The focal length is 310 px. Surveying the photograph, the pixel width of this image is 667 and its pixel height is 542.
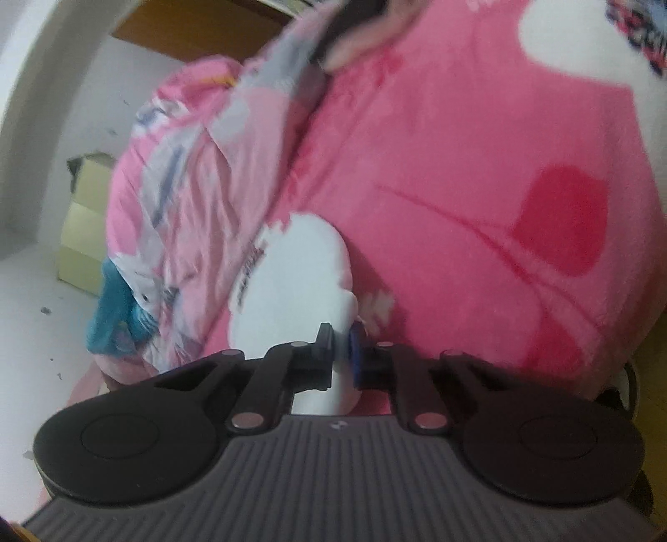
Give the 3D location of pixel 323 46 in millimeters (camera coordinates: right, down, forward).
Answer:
(-26, -377, 463)

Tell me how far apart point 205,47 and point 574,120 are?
265.3 cm

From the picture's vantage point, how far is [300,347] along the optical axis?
0.100m

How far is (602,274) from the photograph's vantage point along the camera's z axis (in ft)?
0.318

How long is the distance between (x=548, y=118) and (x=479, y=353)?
120mm

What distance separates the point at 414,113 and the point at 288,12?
9.468ft

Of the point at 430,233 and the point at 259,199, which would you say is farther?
the point at 259,199

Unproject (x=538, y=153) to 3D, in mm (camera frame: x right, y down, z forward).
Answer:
(96, -50, 120)

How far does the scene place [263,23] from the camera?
204.5 centimetres

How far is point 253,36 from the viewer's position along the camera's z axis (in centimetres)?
203.3

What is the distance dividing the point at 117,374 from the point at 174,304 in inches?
24.49

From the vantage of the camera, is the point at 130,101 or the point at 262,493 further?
the point at 130,101

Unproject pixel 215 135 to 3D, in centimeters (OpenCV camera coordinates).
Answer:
(-26.3, -26.4, 59.6)

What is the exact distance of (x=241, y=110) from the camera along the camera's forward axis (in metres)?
0.579

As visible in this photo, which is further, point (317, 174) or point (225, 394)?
point (317, 174)

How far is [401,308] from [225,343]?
1.567 feet

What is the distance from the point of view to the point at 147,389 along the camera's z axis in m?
0.061

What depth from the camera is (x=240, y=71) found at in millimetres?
827

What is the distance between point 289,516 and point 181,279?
2.734ft

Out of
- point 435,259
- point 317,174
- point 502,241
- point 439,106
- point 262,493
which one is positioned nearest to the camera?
point 262,493

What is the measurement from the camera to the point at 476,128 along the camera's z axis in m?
0.162

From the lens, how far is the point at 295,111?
1.772 feet

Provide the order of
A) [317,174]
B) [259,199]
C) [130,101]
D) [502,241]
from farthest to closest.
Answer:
[130,101]
[259,199]
[317,174]
[502,241]
